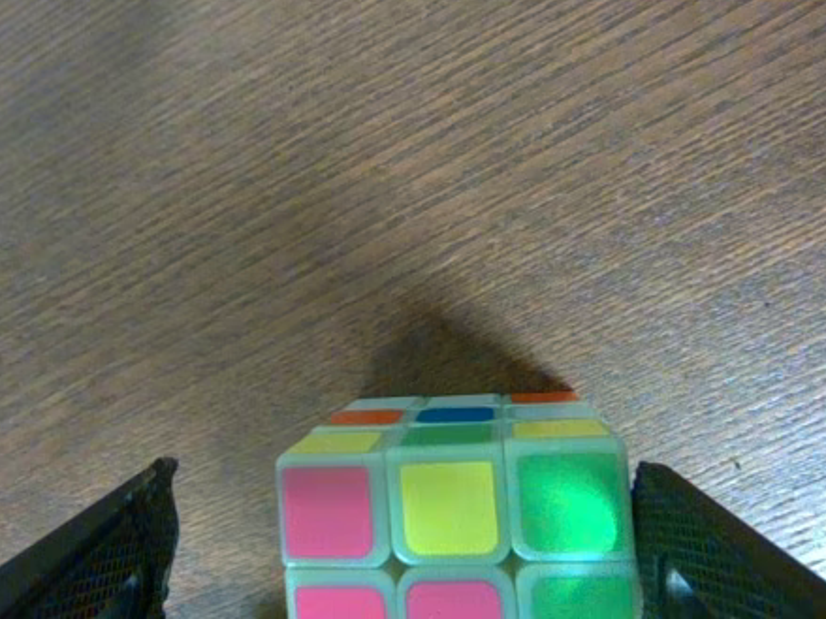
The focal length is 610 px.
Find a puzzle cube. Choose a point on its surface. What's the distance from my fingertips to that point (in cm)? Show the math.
Where the fingertips would meet: pixel (384, 502), depth ≈ 9.5 cm
Puzzle cube: pixel (330, 469), depth ≈ 9.5 cm
Ahead = object depth − fingertip depth = 9.5 − 9.5 = 0.0 cm
Right of the fingertips ≈ -0.9 cm
Down from the fingertips ≈ -0.5 cm
Distance = √(ahead² + right² + down²) = √(0.0² + (-0.9)² + (-0.5)²) = 1.0 cm
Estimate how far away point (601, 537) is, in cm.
8.8
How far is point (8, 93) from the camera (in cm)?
18.0
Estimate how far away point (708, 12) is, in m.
0.14
